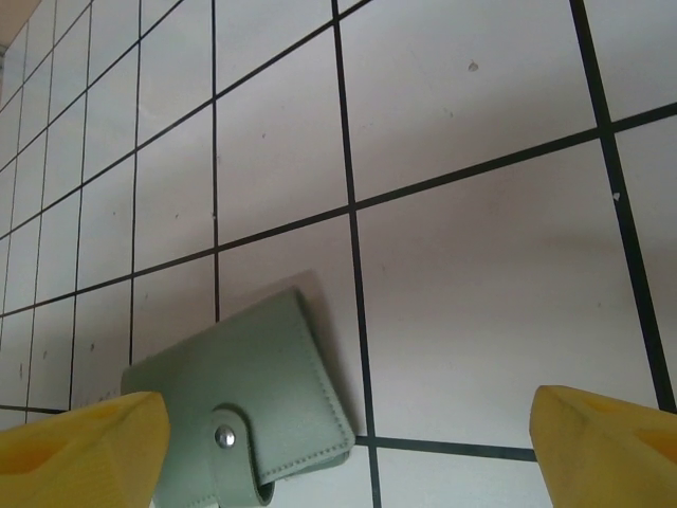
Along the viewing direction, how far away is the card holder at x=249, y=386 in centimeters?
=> Roughly 19 cm from the viewpoint.
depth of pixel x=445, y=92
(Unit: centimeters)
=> 17 cm from the camera.
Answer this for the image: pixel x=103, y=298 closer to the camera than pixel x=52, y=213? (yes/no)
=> Yes
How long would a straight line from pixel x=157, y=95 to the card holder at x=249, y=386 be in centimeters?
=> Approximately 24 cm.
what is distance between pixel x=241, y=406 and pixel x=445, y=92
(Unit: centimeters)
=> Close to 16 cm.
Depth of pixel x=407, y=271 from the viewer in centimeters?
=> Roughly 17 cm.
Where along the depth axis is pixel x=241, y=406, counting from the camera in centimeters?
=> I'd say 19 cm.
